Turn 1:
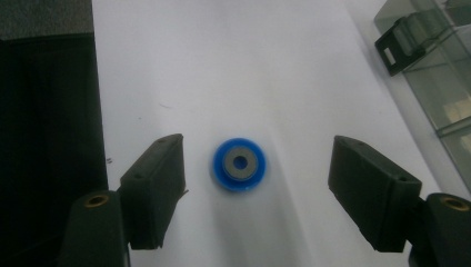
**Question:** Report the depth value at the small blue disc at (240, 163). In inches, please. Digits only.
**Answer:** 5.3

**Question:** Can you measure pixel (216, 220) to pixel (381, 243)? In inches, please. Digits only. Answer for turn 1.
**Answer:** 3.1

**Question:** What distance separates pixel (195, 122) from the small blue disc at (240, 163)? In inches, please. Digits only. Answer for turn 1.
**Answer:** 1.4

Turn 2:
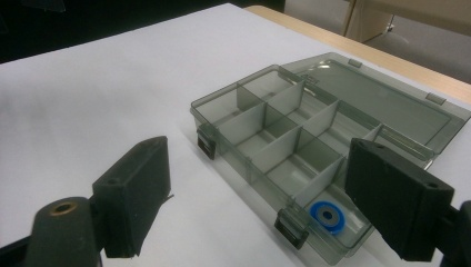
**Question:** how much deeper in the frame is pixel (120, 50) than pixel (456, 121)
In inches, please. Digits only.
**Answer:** 6.2

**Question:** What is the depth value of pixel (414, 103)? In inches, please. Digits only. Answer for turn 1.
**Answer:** 6.3

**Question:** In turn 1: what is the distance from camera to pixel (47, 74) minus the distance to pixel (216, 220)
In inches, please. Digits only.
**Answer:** 3.9

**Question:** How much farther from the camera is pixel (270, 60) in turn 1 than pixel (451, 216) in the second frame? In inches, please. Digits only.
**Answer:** 4.0

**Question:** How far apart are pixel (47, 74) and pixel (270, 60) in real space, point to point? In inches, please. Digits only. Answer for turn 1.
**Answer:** 8.3

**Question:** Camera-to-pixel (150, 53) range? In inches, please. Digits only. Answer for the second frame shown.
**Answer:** 16.8

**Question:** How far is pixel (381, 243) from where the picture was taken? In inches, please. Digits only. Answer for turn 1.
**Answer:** 2.8

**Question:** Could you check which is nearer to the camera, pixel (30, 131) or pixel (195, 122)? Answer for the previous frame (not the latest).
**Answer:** pixel (195, 122)

